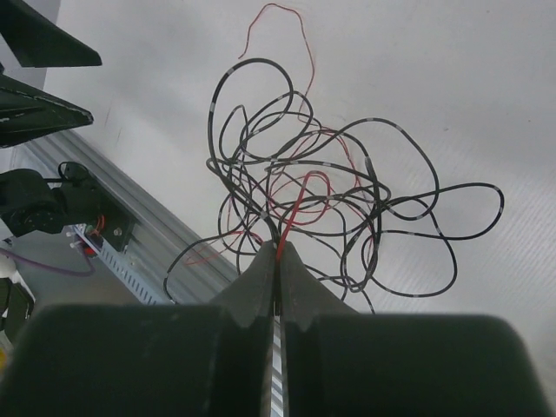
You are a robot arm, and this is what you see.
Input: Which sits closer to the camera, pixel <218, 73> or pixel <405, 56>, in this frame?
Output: Pixel <405, 56>
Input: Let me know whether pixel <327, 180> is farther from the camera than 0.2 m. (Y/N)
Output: Y
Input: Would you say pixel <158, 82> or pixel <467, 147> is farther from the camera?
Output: Pixel <158, 82>
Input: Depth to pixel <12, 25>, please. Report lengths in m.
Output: 0.307 m
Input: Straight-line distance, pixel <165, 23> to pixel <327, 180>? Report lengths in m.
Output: 0.332 m
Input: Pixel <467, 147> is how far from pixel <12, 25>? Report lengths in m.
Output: 0.437 m
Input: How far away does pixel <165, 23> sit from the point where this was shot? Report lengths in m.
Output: 0.475 m
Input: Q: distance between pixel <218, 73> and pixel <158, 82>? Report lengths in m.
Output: 0.110 m
